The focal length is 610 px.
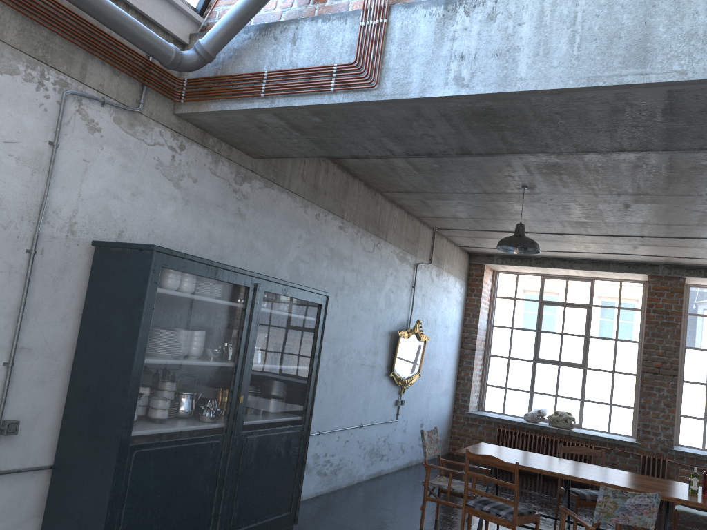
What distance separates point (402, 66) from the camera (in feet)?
12.9

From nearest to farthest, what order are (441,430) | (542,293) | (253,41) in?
(253,41) → (441,430) → (542,293)

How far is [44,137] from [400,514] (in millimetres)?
5379

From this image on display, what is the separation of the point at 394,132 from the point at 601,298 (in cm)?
861

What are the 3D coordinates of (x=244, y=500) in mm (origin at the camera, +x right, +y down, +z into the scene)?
(-887, 1922, 4992)

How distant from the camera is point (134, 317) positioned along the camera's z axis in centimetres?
389

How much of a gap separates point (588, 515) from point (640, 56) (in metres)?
6.79

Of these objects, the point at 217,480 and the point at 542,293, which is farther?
the point at 542,293

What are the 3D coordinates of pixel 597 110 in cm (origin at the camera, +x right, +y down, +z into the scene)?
(147, -93, 368)

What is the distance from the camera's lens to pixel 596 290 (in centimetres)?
1178

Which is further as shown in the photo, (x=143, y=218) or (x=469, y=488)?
(x=469, y=488)

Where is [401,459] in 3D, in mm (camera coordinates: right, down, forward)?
(751, 3043, 9587)

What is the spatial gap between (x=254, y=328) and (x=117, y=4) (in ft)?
8.45

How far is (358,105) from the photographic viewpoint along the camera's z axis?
4112 millimetres

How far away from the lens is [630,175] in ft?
20.4

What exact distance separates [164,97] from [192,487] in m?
2.93

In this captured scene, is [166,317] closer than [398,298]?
Yes

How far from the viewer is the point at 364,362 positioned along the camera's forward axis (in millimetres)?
8184

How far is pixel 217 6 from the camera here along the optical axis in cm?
493

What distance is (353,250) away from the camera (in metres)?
7.67

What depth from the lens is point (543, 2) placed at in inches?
142

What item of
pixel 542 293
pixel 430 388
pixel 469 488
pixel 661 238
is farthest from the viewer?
pixel 542 293

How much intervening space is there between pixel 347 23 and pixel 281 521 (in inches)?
166
